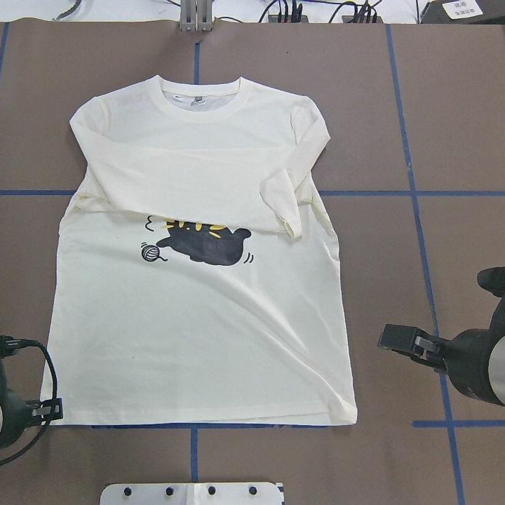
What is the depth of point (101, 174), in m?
0.877
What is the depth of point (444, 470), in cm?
73.8
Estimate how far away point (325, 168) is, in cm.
91.9
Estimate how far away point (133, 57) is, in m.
1.009
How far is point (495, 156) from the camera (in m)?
0.933
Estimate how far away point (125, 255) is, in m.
0.851
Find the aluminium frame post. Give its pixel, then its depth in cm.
(196, 15), 99.1 cm
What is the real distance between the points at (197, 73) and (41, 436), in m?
0.729
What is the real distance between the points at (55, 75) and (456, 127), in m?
0.798
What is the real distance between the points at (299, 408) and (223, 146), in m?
0.489
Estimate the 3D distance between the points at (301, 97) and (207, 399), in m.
0.598
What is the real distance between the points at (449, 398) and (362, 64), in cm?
66.2
